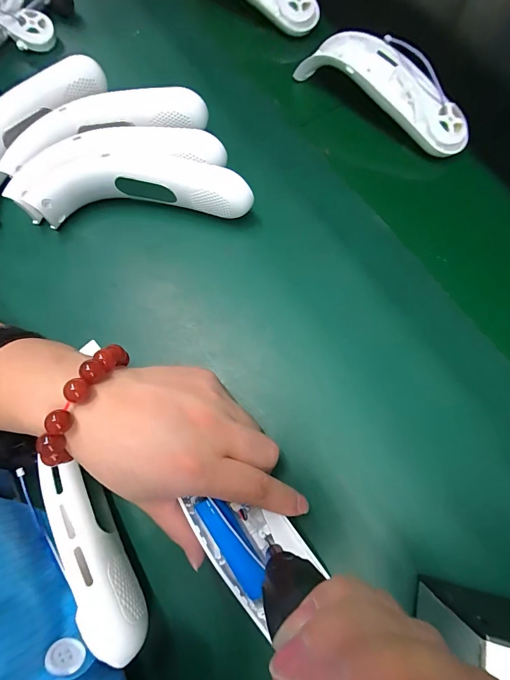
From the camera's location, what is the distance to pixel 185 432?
0.193 m

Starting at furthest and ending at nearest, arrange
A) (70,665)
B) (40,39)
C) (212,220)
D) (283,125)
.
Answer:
(40,39), (283,125), (212,220), (70,665)

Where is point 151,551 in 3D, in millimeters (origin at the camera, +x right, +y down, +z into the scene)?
(-79, 161, 258)

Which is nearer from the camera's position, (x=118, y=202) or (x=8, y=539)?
(x=8, y=539)

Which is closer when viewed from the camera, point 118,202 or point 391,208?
point 118,202

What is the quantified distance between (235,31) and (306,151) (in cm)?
22.8

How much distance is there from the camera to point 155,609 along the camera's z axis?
0.799 feet

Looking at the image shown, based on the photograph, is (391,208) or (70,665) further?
(391,208)

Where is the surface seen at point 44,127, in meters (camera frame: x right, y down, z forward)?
(-0.202, -0.204, 0.325)

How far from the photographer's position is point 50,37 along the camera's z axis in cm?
41.4

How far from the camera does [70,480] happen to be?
22.6 cm

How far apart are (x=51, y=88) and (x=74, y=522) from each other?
396 mm

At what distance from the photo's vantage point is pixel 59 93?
340 millimetres

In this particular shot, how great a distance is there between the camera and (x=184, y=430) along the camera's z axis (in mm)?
194

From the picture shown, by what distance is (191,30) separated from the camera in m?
0.458

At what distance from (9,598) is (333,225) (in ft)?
1.190

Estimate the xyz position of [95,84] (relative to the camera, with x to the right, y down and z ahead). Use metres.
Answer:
(-0.164, -0.262, 0.347)

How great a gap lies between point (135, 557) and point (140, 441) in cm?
12.8

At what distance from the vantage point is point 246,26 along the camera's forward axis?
433 millimetres

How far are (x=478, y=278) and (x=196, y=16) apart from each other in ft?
1.619

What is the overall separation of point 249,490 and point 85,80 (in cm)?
41.5

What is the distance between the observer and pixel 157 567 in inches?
10.06

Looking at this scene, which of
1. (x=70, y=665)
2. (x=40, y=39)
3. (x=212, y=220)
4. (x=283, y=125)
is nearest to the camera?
(x=70, y=665)
